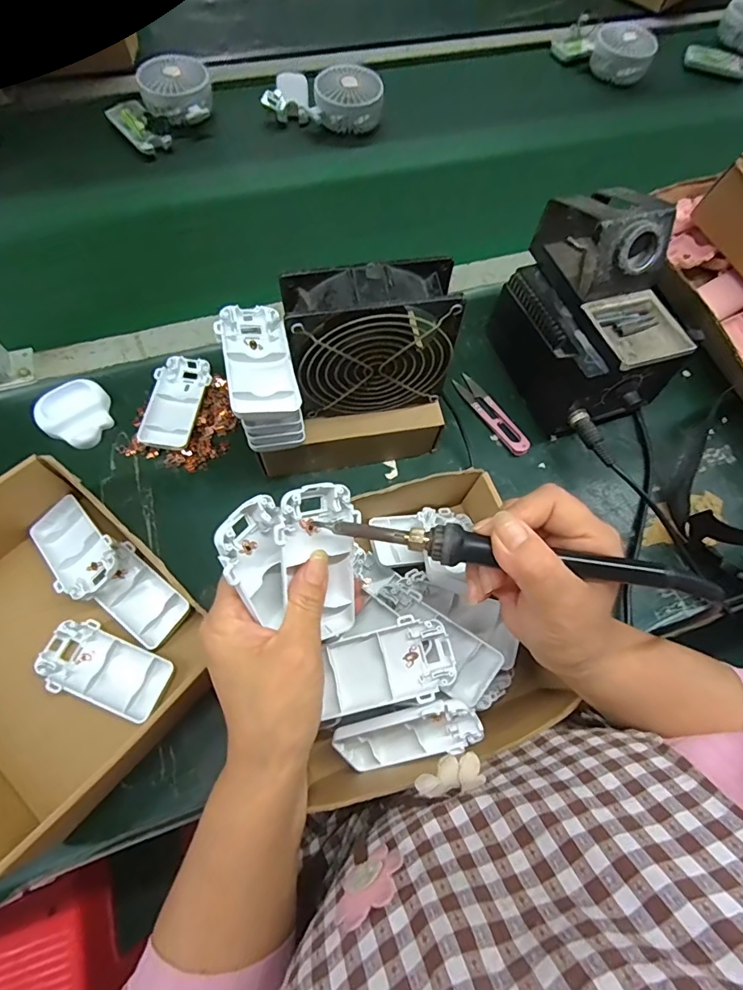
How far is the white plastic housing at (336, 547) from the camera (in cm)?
28.1
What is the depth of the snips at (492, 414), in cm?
47.4
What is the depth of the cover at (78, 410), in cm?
44.2
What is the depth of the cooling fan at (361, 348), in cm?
36.1
